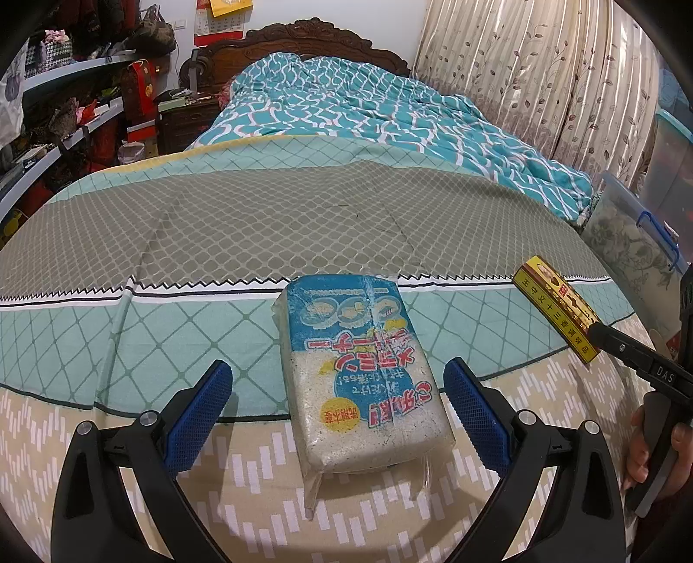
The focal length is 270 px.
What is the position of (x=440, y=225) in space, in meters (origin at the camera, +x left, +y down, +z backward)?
(-0.115, -0.075, -0.283)

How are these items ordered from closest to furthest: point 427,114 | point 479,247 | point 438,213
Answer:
1. point 479,247
2. point 438,213
3. point 427,114

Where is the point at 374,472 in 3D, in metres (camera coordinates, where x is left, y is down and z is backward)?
(-0.017, 0.089, -0.108)

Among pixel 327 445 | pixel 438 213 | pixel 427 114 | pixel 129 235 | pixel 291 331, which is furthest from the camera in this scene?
pixel 427 114

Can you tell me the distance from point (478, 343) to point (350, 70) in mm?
2063

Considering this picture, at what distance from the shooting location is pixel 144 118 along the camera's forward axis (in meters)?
1.106

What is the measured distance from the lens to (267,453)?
0.351 ft

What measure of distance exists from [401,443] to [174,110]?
6.301ft

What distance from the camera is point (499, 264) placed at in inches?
9.88

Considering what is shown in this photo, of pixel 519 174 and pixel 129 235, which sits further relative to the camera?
pixel 519 174

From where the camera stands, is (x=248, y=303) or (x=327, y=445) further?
(x=248, y=303)

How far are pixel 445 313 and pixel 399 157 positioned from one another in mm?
315

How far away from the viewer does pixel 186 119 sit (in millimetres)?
1213

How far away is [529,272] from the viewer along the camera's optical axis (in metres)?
0.214

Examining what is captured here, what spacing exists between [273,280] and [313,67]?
1.912 metres

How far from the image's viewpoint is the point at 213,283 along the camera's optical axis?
17.3cm

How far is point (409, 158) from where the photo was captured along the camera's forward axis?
0.399m

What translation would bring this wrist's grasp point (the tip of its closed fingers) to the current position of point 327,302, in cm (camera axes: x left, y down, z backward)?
(0.6, -2.9, -0.1)

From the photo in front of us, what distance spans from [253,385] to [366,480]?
7.6 centimetres

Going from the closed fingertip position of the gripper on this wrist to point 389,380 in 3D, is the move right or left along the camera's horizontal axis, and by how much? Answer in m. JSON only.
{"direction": "right", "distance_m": 0.021}

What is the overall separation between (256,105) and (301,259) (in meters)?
0.811

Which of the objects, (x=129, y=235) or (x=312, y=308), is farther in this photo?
(x=129, y=235)

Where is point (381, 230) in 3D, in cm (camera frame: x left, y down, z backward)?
(-4.0, -5.9, -25.1)

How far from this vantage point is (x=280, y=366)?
14.0 centimetres

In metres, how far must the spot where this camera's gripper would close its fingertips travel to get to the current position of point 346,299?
0.031

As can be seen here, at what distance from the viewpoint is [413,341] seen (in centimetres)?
12.3

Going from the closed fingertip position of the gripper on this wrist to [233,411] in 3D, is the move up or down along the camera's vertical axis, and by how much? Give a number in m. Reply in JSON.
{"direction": "down", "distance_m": 0.027}
